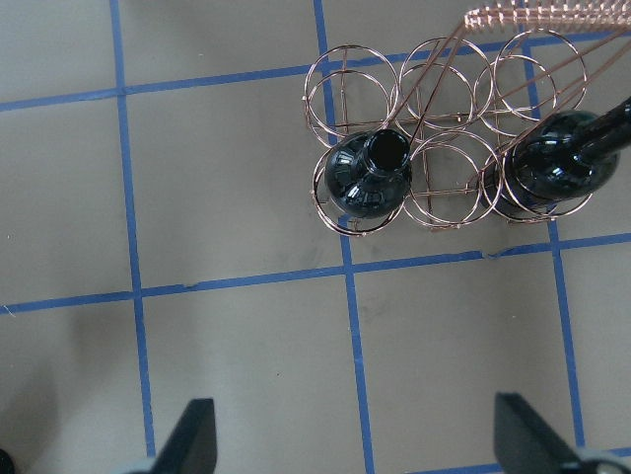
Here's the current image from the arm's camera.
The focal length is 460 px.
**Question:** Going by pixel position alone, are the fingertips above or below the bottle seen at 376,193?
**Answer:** below

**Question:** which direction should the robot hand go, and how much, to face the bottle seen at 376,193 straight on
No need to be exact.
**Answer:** 32 mm to the right; 70 mm up

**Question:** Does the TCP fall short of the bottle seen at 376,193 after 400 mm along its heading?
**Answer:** nope

